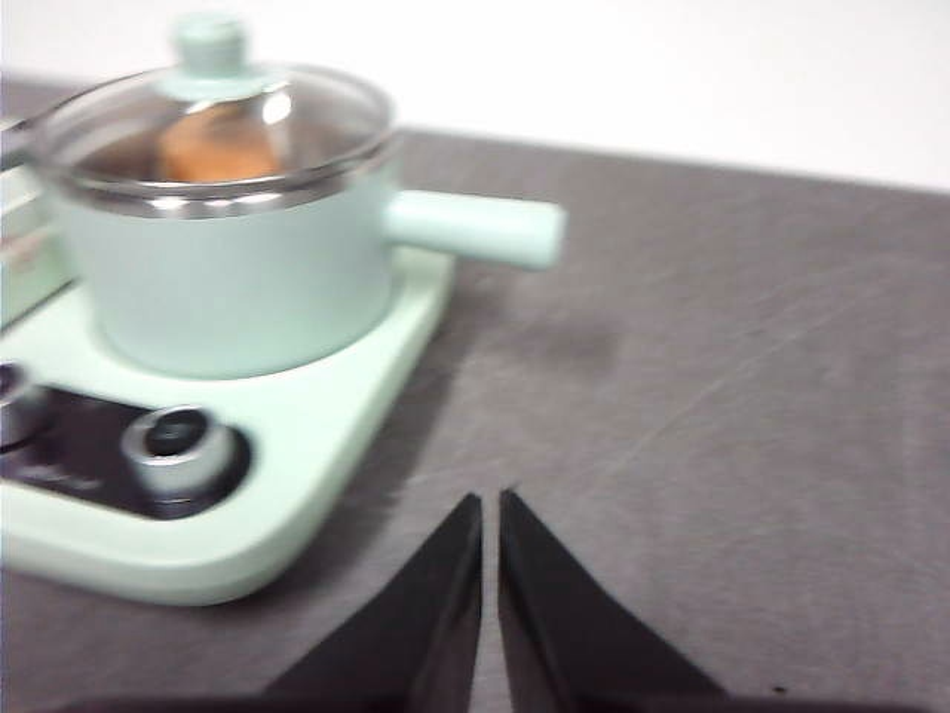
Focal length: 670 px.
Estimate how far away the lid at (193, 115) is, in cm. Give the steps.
Actual span ≈ 15.4 cm
Edge pixels: (45, 115), (391, 115)
Apparent span = 391 - 45 = 346 px
Distance = focal length · actual span / apparent span = 670 · 15.4 / 346 = 29.8 cm
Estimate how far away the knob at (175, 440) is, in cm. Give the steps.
Actual span ≈ 3.7 cm
Edge pixels: (158, 411), (206, 492)
Apparent span = √((206 - 158)² + (492 - 411)²) = 94 px
Distance = focal length · actual span / apparent span = 670 · 3.7 / 94 = 26.4 cm
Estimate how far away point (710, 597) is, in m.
0.285
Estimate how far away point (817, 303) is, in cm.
47.5
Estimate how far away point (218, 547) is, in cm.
23.2
